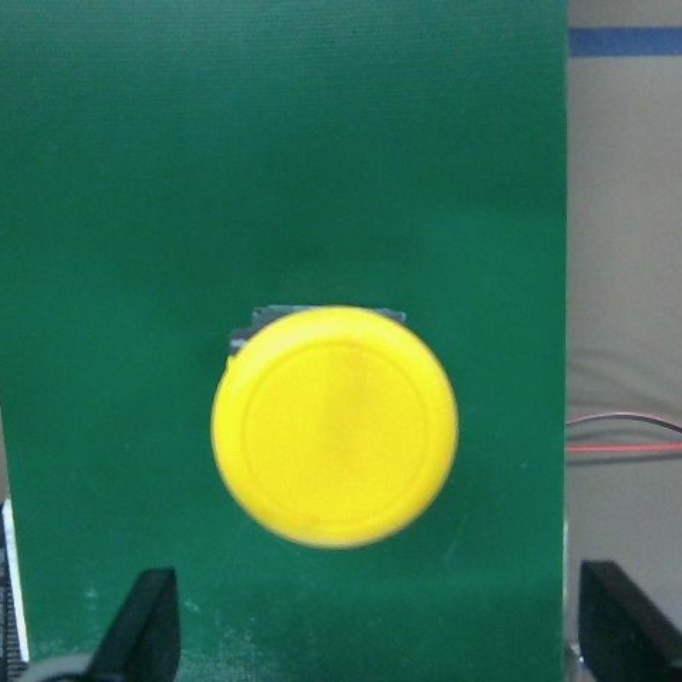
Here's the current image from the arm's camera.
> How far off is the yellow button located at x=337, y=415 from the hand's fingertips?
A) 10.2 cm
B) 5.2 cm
B
